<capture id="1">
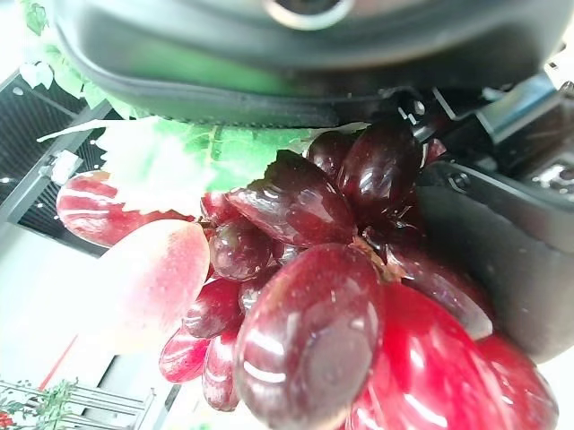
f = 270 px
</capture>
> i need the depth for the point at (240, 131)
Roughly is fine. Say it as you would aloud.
Seven centimetres.
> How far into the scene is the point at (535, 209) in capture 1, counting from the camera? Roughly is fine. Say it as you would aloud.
Five centimetres.
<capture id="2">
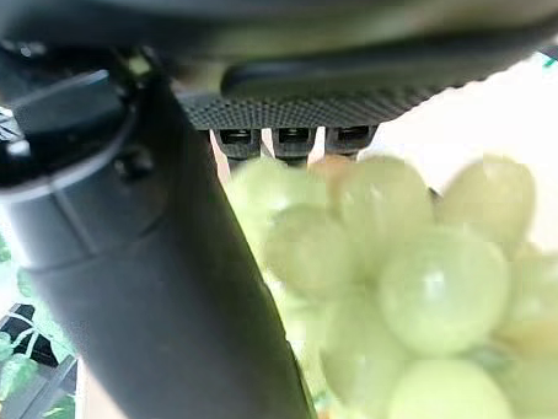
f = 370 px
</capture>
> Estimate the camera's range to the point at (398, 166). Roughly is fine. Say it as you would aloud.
Nine centimetres.
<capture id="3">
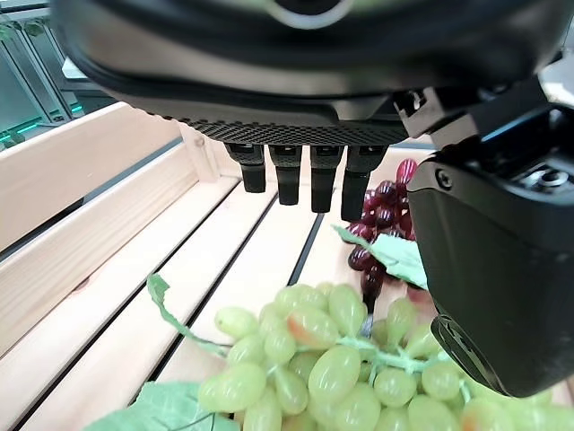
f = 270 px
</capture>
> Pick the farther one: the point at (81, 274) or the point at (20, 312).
The point at (81, 274).
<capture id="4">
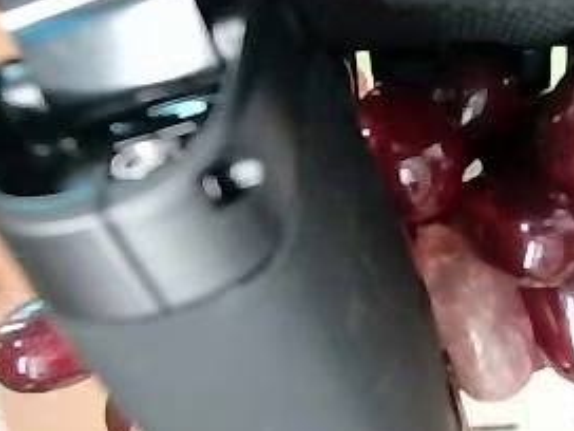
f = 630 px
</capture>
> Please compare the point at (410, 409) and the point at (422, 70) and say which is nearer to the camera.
The point at (410, 409).
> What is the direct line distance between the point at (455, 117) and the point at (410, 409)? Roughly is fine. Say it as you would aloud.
Five centimetres.
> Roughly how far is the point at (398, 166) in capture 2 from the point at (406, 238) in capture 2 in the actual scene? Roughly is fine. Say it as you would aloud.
Two centimetres.
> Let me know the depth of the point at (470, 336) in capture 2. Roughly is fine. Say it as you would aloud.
Eight centimetres.
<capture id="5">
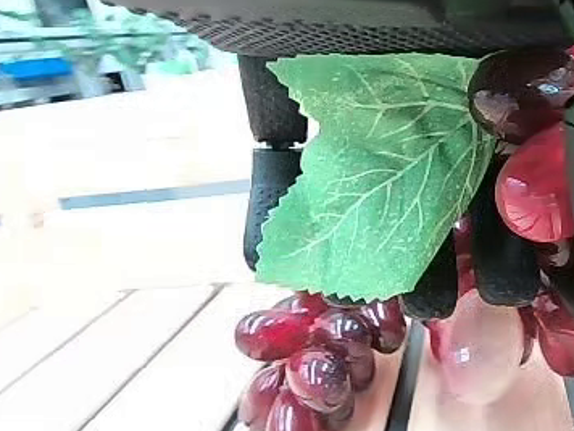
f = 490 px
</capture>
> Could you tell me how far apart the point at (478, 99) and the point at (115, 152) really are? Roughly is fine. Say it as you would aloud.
Thirty-one centimetres.
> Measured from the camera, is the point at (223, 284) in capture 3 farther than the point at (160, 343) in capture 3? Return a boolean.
True
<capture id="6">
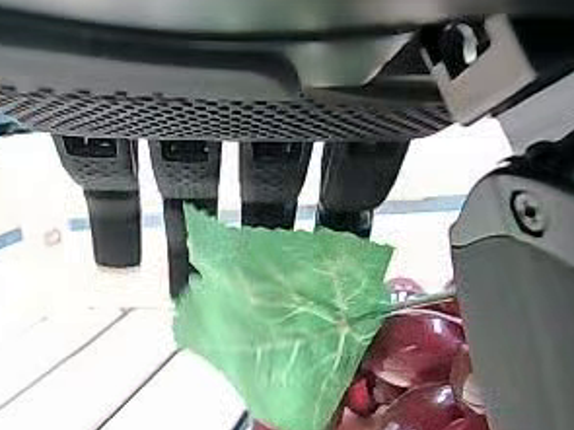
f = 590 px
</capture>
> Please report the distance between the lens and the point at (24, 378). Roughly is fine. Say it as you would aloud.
Thirty-one centimetres.
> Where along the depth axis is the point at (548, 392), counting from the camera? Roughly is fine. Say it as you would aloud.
Eight centimetres.
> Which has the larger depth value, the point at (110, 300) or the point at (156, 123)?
The point at (110, 300).
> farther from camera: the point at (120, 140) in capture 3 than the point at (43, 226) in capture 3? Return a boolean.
True
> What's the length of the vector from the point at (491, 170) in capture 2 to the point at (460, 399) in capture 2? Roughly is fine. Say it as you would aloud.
Five centimetres.
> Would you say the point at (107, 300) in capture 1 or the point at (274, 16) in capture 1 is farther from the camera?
The point at (107, 300) in capture 1.
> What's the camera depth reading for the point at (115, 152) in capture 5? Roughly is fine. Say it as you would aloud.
Thirty-six centimetres.
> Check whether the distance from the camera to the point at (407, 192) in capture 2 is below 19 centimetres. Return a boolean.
True
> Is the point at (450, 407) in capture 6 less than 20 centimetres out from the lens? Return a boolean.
True
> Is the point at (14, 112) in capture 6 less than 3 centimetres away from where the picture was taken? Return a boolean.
False
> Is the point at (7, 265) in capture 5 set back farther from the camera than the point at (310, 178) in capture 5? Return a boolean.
True
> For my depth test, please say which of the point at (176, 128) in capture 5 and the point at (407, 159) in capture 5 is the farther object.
The point at (176, 128) in capture 5.
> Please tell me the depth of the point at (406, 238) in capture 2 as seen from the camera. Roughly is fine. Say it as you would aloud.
Nine centimetres.
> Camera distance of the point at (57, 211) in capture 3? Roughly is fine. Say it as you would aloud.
Twenty-six centimetres.
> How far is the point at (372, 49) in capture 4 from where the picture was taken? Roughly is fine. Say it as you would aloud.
Eight centimetres.
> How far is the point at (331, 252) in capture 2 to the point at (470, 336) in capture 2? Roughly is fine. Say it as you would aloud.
Three centimetres.
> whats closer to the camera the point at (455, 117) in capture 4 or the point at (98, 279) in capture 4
The point at (98, 279) in capture 4.
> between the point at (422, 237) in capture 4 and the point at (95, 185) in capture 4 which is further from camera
The point at (422, 237) in capture 4.
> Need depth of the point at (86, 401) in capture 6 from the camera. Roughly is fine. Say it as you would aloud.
Twenty-eight centimetres.
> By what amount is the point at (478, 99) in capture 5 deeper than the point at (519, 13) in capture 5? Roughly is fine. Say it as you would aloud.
Four centimetres.
